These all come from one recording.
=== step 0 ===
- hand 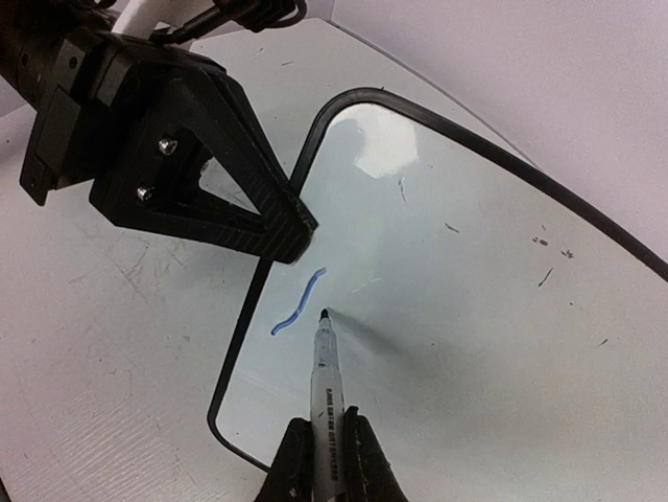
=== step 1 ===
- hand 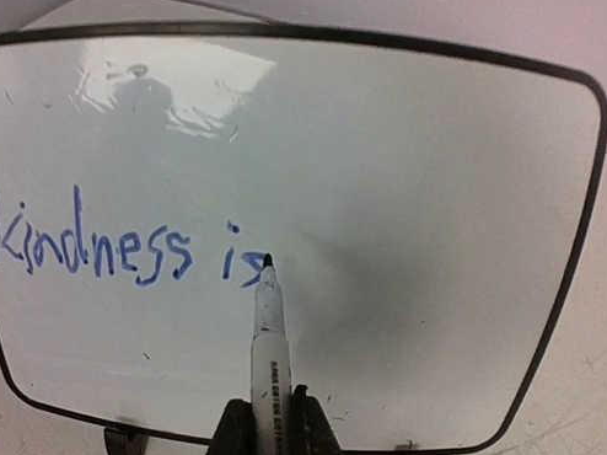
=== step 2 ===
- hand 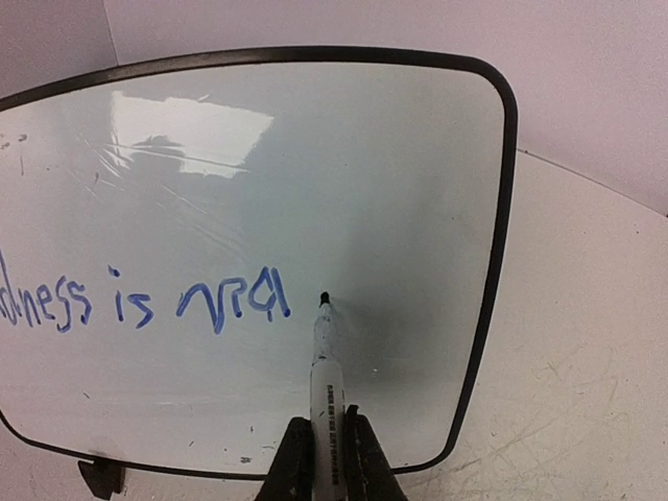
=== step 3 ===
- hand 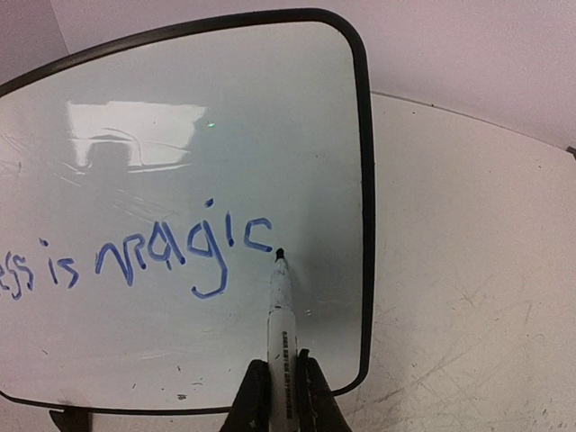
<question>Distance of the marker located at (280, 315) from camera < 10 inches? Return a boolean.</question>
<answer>true</answer>
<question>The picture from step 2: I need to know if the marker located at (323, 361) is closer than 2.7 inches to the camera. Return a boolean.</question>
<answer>false</answer>
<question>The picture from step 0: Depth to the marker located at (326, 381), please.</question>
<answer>3.9 inches, roughly.</answer>
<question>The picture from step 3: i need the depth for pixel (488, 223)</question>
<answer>Around 11.0 inches.</answer>
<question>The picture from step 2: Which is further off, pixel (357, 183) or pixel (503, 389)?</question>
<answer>Pixel (503, 389) is deeper.</answer>
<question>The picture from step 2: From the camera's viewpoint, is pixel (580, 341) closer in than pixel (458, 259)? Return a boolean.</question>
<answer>false</answer>
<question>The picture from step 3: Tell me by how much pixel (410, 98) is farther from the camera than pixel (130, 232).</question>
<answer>Pixel (410, 98) is 13.1 inches farther back.</answer>
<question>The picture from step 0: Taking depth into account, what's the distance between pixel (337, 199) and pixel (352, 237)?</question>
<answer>~0.6 inches</answer>
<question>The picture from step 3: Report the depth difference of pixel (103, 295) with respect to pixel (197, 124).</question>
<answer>Around 0.9 inches deeper.</answer>
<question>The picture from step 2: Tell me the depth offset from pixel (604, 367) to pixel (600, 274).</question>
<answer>The gap is 2.5 inches.</answer>
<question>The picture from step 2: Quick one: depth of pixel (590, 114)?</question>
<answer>I'd estimate 14.5 inches.</answer>
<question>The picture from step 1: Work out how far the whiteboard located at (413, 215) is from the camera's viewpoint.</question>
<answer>6.3 inches from the camera.</answer>
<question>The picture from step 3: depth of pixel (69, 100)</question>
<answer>I'd say 3.8 inches.</answer>
